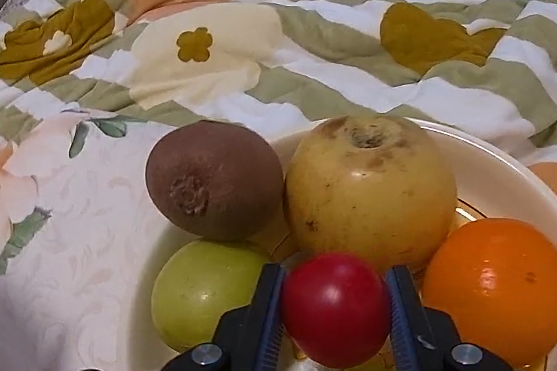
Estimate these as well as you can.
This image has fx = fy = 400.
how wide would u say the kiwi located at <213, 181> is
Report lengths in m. approx. 0.052 m
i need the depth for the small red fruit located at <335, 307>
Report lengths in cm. approx. 9.9 cm
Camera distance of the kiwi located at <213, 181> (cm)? approx. 13.0 cm
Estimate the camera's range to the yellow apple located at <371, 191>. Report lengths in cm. approx. 13.8 cm
